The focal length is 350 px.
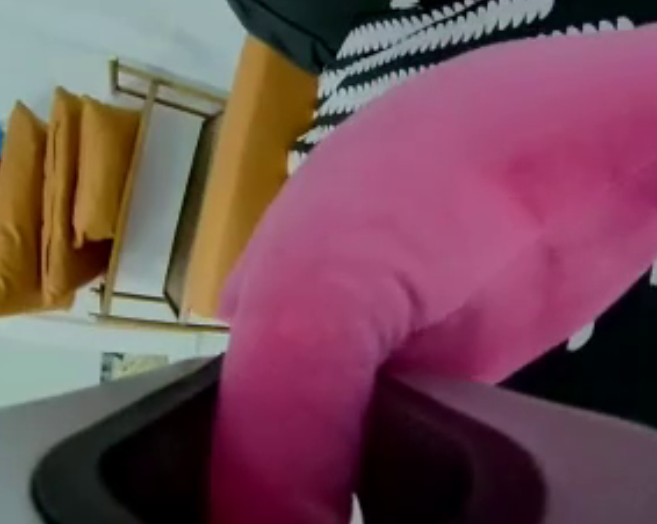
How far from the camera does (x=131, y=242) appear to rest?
1.086 meters

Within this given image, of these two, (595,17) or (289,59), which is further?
(289,59)

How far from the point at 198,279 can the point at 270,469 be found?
56.9cm

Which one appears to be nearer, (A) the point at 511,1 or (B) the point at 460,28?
(A) the point at 511,1

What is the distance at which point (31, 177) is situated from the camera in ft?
2.212

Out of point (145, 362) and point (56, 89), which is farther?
point (145, 362)

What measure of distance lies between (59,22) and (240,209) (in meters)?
0.910

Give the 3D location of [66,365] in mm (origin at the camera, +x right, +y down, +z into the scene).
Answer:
(-990, 447, 1160)

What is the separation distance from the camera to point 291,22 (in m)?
0.537

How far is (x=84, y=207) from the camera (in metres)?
0.734

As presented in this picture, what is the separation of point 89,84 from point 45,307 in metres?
0.701

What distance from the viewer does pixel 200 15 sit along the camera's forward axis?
26.82 inches

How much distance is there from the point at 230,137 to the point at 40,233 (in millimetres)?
578

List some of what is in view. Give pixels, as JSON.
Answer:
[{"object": "pillow", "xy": [542, 195]}, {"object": "star", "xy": [291, 372]}]

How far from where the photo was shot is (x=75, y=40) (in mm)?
795

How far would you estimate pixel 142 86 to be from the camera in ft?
2.716

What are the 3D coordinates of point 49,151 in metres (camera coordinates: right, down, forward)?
(-0.689, -0.245, 0.680)

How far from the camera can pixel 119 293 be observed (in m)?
1.077
